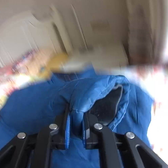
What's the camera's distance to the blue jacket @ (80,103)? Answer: About 10.9 cm.
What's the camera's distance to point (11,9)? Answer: About 85.9 cm.
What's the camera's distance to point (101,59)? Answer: About 79.5 cm.
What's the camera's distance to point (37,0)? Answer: About 79.1 cm.
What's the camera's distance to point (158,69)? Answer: About 33.8 cm.
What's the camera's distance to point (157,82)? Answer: About 29.5 cm.
